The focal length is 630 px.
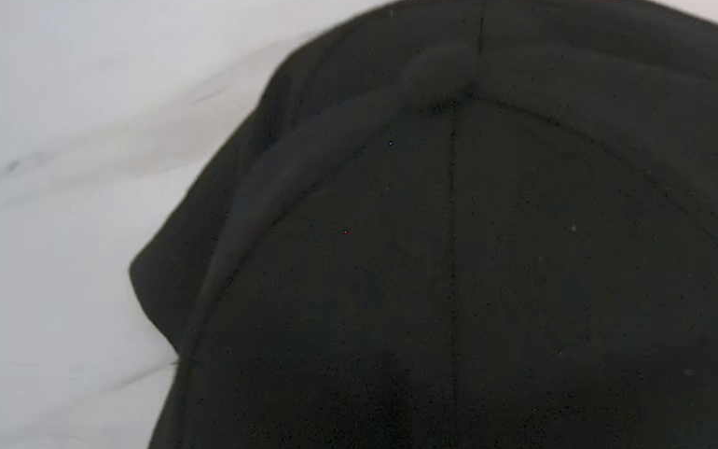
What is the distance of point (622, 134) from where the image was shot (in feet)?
0.365

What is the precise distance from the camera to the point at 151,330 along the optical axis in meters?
0.240

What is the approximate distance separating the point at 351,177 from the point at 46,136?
203 mm

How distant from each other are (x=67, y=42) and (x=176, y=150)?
0.078 m

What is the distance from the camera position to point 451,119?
121 millimetres

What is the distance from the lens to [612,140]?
11.1 centimetres

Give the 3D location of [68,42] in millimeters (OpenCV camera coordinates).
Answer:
(-121, -73, 304)

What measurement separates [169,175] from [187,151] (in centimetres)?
1.2

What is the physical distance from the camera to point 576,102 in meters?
0.116

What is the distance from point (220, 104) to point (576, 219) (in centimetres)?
19.6

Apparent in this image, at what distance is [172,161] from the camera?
10.53 inches

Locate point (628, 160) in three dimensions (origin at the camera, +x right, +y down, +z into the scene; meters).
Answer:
(0.050, -0.011, 0.109)

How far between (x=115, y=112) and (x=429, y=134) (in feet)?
0.647

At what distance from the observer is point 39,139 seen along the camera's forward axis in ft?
0.934

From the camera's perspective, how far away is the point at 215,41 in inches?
11.35

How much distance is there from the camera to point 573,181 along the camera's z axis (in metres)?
0.110

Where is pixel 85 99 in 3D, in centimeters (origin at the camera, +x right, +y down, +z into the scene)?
(-10.9, -4.8, 28.9)
